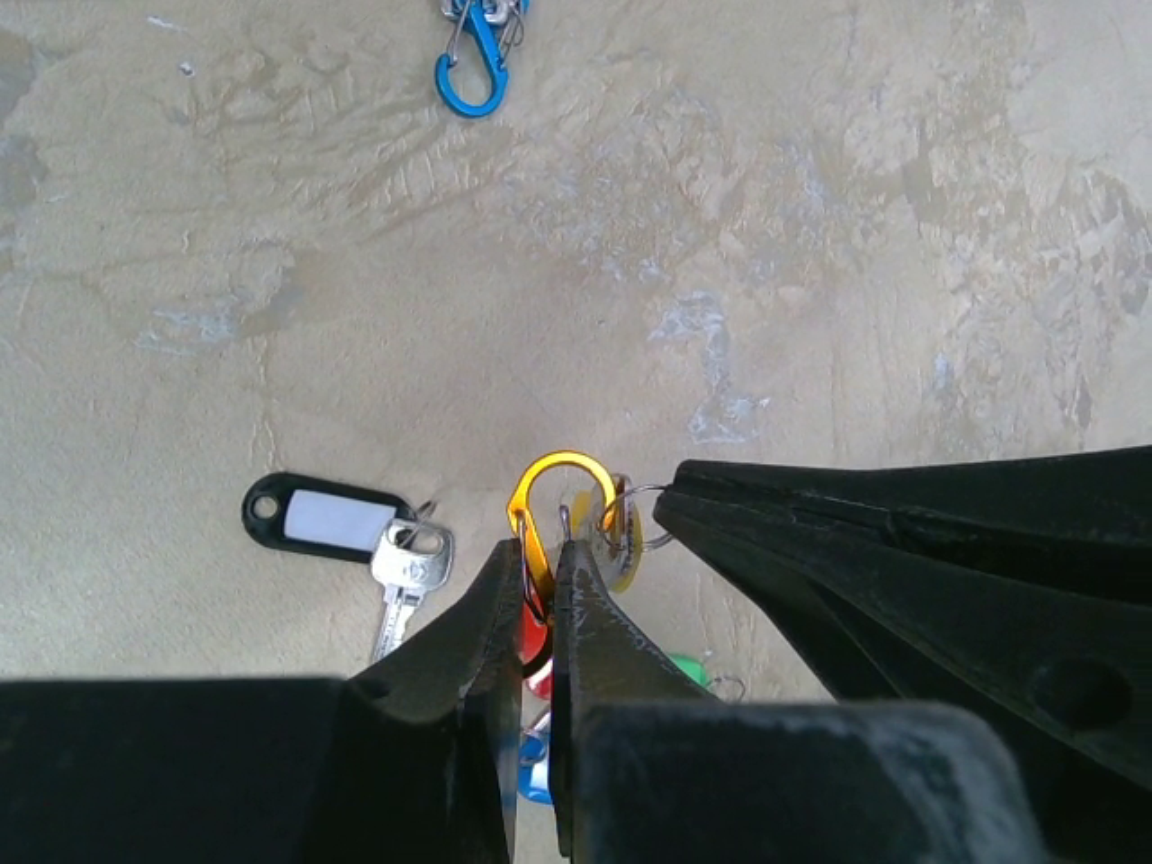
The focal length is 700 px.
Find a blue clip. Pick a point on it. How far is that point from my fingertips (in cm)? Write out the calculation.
Where the fingertips would meet: at (546, 556), depth ≈ 14.8 cm
Blue clip: at (497, 72), depth ≈ 22.1 cm
Ahead = object depth - fingertip depth = 22.1 - 14.8 = 7.3 cm
Right of the fingertips ≈ -2.0 cm
Down from the fingertips ≈ -14.1 cm
Total distance = √(ahead² + right² + down²) = √(7.3² + (-2.0)² + (-14.1)²) = 16.0 cm
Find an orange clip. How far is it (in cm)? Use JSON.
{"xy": [517, 508], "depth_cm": 15.0}
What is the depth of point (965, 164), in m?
0.310
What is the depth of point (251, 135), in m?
0.198
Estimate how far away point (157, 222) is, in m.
0.188
